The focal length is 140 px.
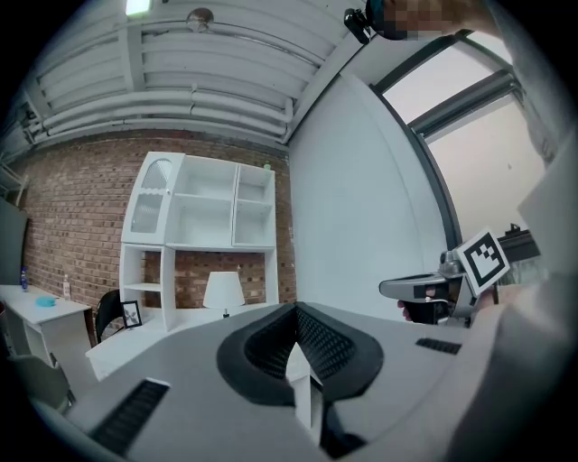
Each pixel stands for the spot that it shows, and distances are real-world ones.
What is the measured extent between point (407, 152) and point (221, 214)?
125.6 centimetres

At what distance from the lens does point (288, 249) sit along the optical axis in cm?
130.7

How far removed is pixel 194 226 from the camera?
91.3 centimetres

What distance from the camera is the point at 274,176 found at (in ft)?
3.408

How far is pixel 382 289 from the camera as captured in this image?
0.189m

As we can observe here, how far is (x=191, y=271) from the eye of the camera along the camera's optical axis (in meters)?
0.878

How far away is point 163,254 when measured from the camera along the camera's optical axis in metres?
0.599

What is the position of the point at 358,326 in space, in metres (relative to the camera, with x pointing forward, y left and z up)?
(0.064, -0.040, -0.054)

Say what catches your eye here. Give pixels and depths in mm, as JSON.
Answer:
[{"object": "lamp", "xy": [222, 291], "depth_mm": 578}]

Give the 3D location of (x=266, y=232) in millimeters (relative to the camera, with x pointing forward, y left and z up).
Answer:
(1061, 181, -2)

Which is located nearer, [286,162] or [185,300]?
[185,300]

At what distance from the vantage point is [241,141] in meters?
1.342

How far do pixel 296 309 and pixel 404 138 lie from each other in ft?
2.725

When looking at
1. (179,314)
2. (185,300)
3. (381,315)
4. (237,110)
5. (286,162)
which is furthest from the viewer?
(286,162)

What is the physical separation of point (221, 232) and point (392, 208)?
1117mm

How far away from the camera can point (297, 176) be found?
137.2 centimetres

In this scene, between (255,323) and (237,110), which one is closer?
(255,323)

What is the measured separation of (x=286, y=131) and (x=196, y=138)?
974 millimetres
